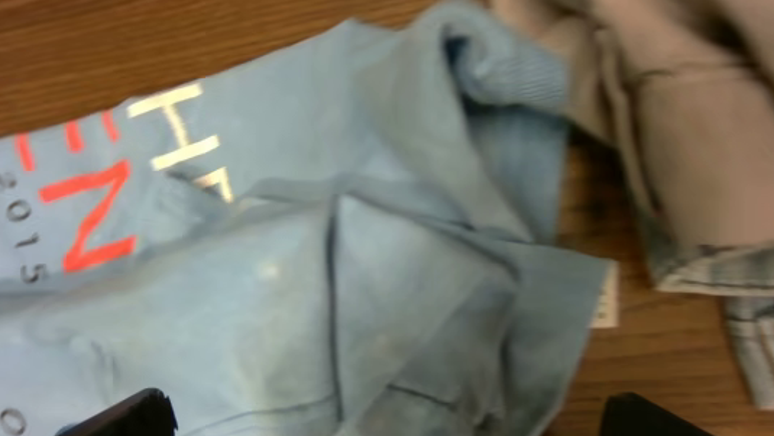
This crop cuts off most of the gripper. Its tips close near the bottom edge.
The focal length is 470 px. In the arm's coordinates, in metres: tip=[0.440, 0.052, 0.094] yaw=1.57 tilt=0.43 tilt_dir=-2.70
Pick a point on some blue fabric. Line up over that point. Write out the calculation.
Blue fabric: at (350, 309)
Spot straight below the gripper: (427, 333)
Error right in the picture: about -0.029 m
Error up in the picture: about 0.007 m
Picture right, in the arm's axes = (cos(yaw), sin(yaw)) = (cos(1.57), sin(1.57)) = (0.001, 1.000)
Picture up, in the arm's axes = (-sin(yaw), cos(yaw)) = (-1.000, 0.001)
Move = error right * picture right + error up * picture up = -0.029 * (0.001, 1.000) + 0.007 * (-1.000, 0.001) = (-0.007, -0.029) m
Goal = tip + move = (0.440, 0.052) + (-0.007, -0.029) = (0.433, 0.023) m
Distance to move = sqrt((-0.007)^2 + (-0.029)^2) = 0.030 m
Lined up before moving (within 0.02 m)? 0.030 >= 0.02, so no
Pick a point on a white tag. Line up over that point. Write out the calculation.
White tag: at (611, 306)
Spot straight below the gripper: (427, 333)
Error right in the picture: about 0.067 m
Error up in the picture: about 0.009 m
Picture right, in the arm's axes = (cos(yaw), sin(yaw)) = (cos(1.57), sin(1.57)) = (0.001, 1.000)
Picture up, in the arm's axes = (-sin(yaw), cos(yaw)) = (-1.000, 0.001)
Move = error right * picture right + error up * picture up = 0.067 * (0.001, 1.000) + 0.009 * (-1.000, 0.001) = (-0.009, 0.067) m
Goal = tip + move = (0.440, 0.052) + (-0.009, 0.067) = (0.431, 0.119) m
Distance to move = sqrt((-0.009)^2 + 0.067^2) = 0.068 m
Lined up before moving (within 0.02 m)? 0.068 >= 0.02, so no
